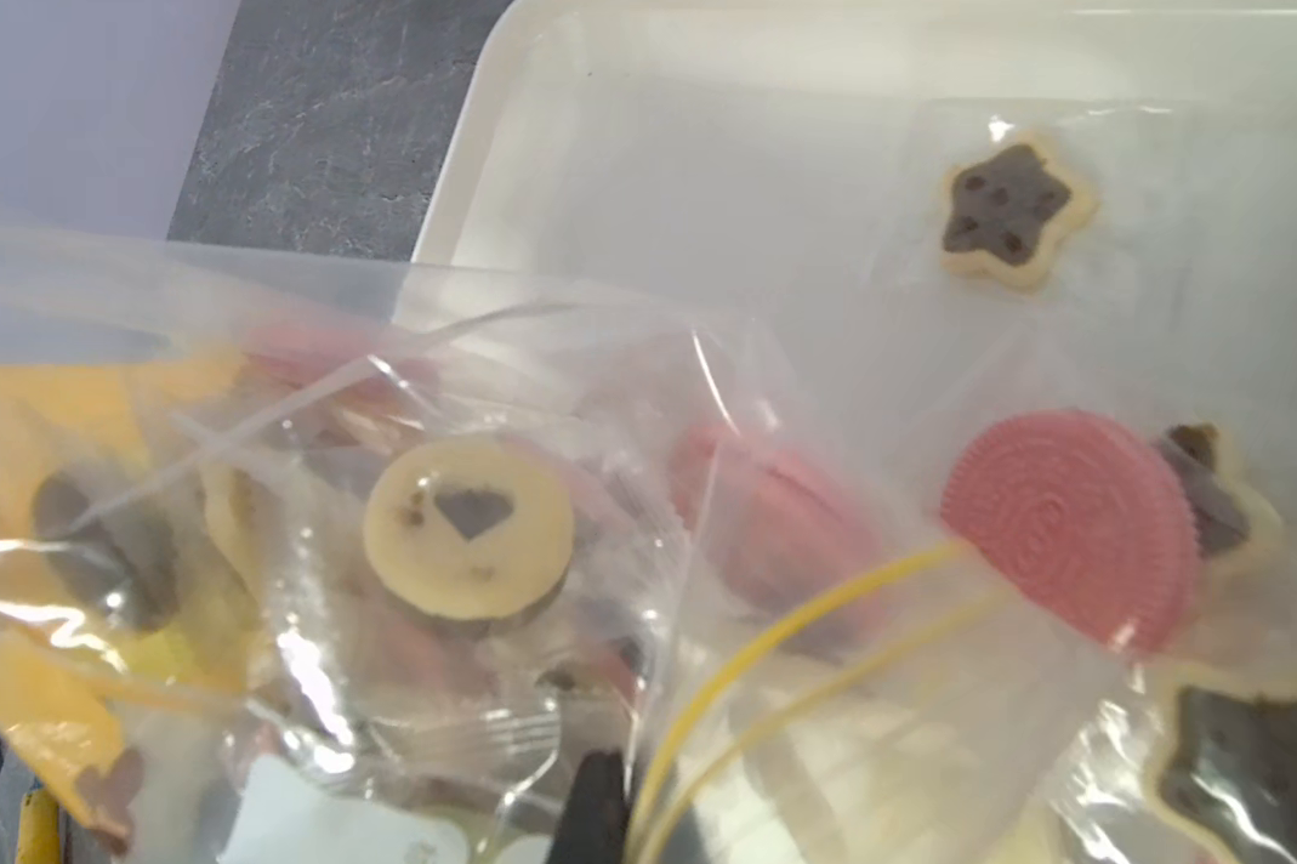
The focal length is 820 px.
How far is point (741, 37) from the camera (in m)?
0.23
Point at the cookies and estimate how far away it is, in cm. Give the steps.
Location: (1071, 529)
Edge pixels: (1030, 600), (1138, 436)
Size in the image = sqrt((1138 - 1030)**2 + (600 - 436)**2) = 196 px
Physical size ~ 3.2 cm
Distance from the camera = focal length * physical size / size in the image = 820 * 3.2 / 196 = 13.4 cm
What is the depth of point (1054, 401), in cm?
15.9
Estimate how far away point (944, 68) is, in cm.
18.2
